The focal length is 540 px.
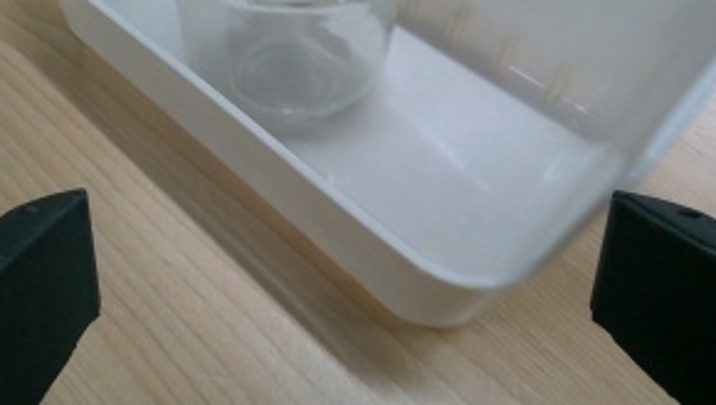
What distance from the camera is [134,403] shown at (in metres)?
0.153

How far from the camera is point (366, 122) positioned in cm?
22.1

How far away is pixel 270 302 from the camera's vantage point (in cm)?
17.6

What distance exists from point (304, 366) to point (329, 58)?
0.099 meters

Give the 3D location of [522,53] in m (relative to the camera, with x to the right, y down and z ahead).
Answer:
(0.069, -0.064, 0.236)

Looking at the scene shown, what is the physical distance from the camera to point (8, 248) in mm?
65

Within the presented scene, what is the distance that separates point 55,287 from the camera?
0.242 feet

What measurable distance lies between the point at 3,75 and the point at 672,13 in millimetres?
264

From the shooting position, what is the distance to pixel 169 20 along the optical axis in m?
0.241

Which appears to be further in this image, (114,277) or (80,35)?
(80,35)

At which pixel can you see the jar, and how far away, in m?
[292,33], 0.162 m

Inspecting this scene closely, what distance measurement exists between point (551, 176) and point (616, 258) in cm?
13.0

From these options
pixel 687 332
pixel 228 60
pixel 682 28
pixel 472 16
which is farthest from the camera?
pixel 472 16

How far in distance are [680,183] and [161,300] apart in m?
0.202

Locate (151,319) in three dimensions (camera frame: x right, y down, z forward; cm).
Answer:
(-6.6, 3.8, 16.7)

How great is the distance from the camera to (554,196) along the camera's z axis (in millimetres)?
213

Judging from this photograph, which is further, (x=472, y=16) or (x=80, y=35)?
(x=472, y=16)

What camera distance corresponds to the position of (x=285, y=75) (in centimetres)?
17.8
